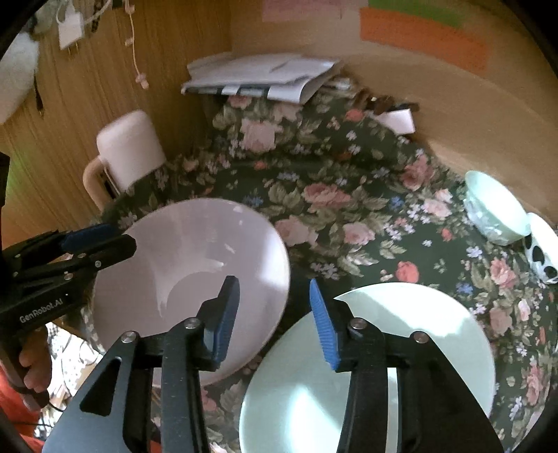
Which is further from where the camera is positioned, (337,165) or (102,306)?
(337,165)

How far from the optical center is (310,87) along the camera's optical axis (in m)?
0.202

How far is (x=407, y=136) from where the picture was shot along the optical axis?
0.241 meters

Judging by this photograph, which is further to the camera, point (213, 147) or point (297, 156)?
point (213, 147)

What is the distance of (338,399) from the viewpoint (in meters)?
0.110

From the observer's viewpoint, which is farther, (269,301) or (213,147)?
(213,147)

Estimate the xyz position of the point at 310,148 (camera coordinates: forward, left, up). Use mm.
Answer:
(264, -49, 107)

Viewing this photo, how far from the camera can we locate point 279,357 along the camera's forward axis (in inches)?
4.60

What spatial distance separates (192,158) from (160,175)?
7.6 cm

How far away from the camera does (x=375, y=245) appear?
20.8cm

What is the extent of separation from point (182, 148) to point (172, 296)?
0.257m

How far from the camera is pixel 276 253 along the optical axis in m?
0.152

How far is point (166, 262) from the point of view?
0.188m

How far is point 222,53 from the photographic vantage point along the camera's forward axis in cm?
31.3

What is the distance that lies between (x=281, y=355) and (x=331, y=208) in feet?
0.580

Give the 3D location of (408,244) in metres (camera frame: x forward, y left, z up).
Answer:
(0.203, -0.149, -0.014)

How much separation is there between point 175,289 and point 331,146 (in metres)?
0.242
